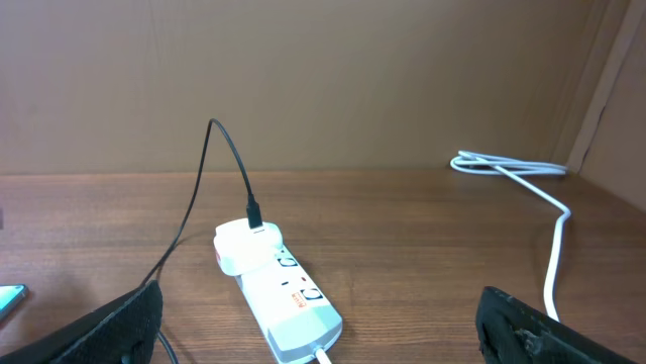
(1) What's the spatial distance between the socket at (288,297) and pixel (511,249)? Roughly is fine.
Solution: The distance from the socket at (288,297) to pixel (511,249) is 30 cm.
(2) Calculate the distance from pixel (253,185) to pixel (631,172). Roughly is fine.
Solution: Taking depth into account, pixel (253,185) and pixel (631,172) are 64 cm apart.
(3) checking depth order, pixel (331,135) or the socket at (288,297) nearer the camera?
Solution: Depth-wise, of pixel (331,135) and the socket at (288,297), the nearer is the socket at (288,297).
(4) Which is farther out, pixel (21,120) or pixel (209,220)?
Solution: Of pixel (21,120) and pixel (209,220), the more remote from the camera is pixel (21,120).
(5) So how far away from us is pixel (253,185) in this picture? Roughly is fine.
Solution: Measured from the camera, pixel (253,185) is 58 cm away.
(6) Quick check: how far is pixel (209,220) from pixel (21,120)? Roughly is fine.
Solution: The real-world distance between pixel (209,220) and pixel (21,120) is approximately 42 cm.
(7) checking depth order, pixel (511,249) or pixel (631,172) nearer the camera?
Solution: Looking at pixel (511,249) and pixel (631,172), what sits nearer the lens is pixel (511,249).
